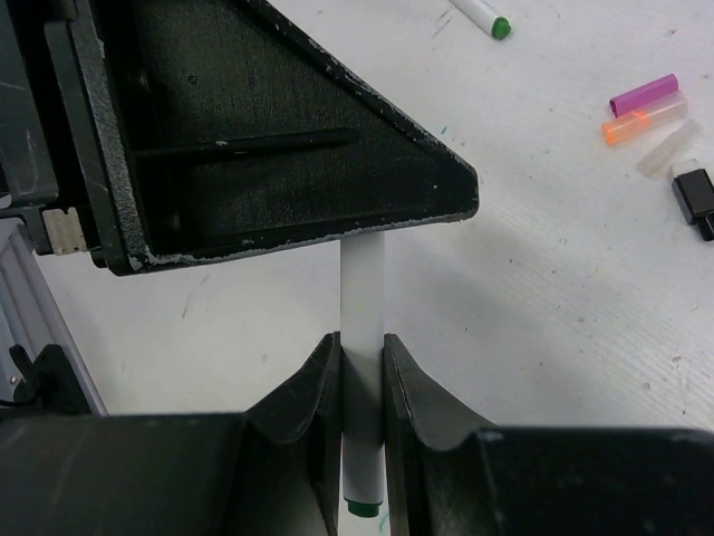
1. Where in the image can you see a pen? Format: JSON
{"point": [363, 290]}
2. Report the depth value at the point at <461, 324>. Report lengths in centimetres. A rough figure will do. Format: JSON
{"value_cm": 26}
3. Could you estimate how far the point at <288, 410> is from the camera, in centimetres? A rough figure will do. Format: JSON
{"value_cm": 8}
